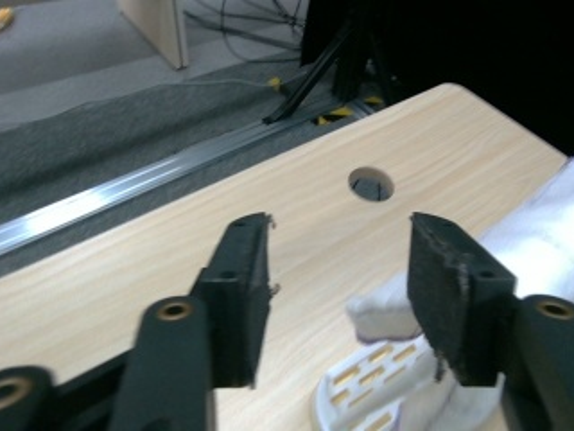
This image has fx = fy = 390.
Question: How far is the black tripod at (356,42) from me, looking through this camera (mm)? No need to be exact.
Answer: 1337

